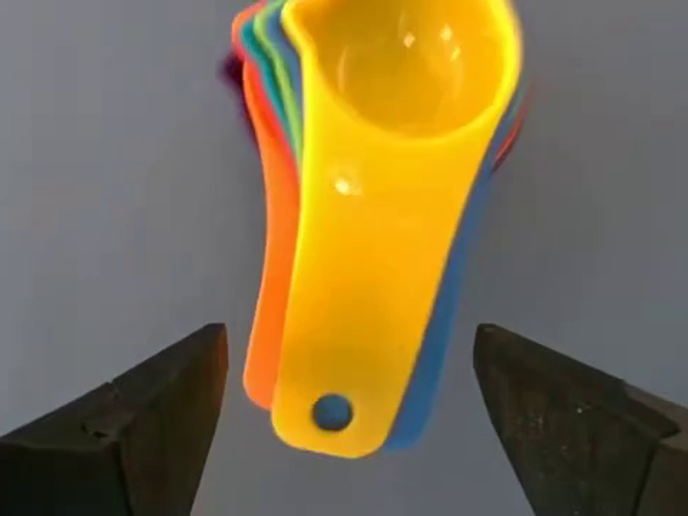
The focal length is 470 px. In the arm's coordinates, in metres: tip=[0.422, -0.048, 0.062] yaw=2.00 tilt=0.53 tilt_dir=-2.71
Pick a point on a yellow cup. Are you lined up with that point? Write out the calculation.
Yellow cup: at (410, 62)
Spot straight below the gripper: (353, 344)
Gap right in the picture ≈ 0.014 m
Gap up in the picture ≈ 0.067 m
Picture right, in the arm's axes = (cos(yaw), sin(yaw)) = (cos(2.00), sin(2.00)) = (-0.416, 0.909)
Picture up, in the arm's axes = (-sin(yaw), cos(yaw)) = (-0.909, -0.416)
Move = gap right × picture right + gap up × picture up = 0.014 × (-0.416, 0.909) + 0.067 × (-0.909, -0.416) = (-0.067, -0.015) m
Target = tip + move = (0.422, -0.048) + (-0.067, -0.015) = (0.355, -0.063) m
Distance to move = √((-0.067)² + (-0.015)²) = 0.069 m
Lined up (within 0.02 m)? 0.069 ≥ 0.02, so no
